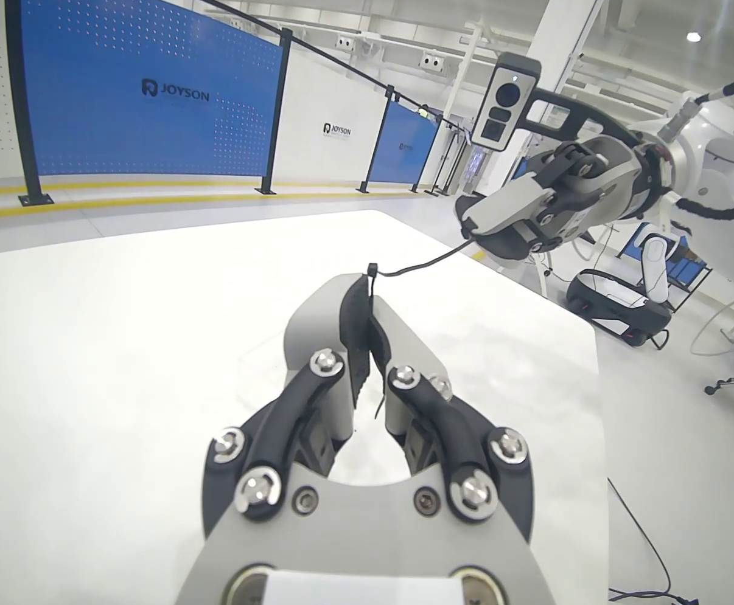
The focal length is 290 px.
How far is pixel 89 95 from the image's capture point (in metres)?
1.287

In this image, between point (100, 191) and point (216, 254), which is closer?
point (216, 254)

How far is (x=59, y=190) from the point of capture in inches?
55.59

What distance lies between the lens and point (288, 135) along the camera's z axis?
2.453m

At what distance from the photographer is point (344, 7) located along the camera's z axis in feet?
14.297

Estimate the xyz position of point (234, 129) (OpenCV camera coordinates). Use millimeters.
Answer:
(-941, -1227, 1984)

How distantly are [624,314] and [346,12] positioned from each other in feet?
18.862

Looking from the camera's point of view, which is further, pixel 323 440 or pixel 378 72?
pixel 378 72

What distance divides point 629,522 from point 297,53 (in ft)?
10.704

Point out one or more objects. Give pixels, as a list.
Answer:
- zip tie (418, 267)

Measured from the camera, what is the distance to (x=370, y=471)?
216mm

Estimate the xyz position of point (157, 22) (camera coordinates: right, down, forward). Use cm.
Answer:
(-108.3, -143.9, 133.0)

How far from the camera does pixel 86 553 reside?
131 mm

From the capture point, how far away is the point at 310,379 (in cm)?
8.6

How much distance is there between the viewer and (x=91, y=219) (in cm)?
137.5

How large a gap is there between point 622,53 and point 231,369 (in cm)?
620.4

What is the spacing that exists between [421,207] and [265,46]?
2.656 m

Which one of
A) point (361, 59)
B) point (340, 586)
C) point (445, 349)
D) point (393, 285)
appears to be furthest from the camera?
point (361, 59)
